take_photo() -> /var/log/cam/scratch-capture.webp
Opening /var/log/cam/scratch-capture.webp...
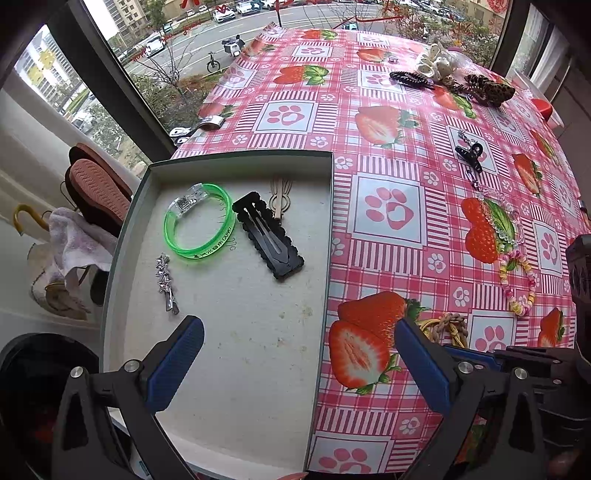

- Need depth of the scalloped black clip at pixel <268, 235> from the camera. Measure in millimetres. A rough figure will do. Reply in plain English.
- Its depth is about 196 millimetres.
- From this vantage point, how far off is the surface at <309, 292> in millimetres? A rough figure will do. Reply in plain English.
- Looks like 183 millimetres.
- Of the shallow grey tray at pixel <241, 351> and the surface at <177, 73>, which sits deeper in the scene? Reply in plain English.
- The surface at <177, 73> sits farther back.
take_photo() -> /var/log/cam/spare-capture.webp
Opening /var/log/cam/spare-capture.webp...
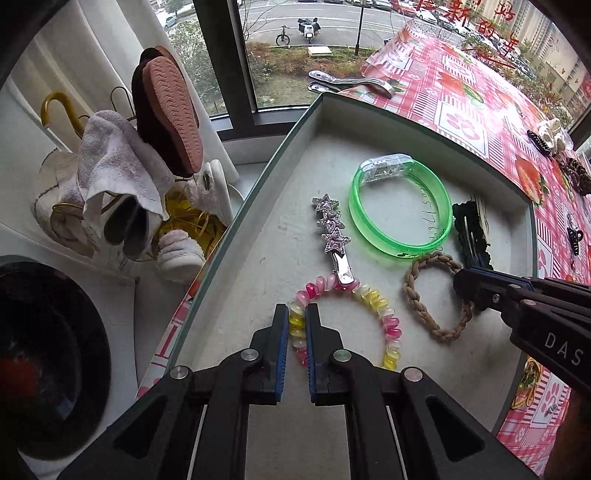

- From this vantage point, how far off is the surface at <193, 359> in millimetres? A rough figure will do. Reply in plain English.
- I'd say 117 millimetres.
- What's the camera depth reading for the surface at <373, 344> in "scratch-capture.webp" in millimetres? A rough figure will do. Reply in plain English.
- About 168 millimetres.
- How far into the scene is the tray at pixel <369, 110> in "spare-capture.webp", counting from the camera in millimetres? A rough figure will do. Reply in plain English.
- It's 145 millimetres away.
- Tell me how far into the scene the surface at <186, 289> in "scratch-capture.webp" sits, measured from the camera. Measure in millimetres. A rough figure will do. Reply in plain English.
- About 193 millimetres from the camera.
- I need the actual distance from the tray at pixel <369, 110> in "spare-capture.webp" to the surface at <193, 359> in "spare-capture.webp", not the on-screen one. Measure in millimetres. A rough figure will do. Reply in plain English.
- They're about 212 millimetres apart.
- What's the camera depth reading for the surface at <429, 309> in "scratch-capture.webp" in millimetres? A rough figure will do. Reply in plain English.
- Maybe 170 millimetres.
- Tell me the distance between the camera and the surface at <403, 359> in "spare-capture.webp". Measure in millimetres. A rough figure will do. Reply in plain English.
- The camera is 120 millimetres from the surface at <403, 359> in "spare-capture.webp".
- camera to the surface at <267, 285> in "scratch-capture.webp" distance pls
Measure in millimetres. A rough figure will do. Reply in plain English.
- Looks like 187 millimetres.
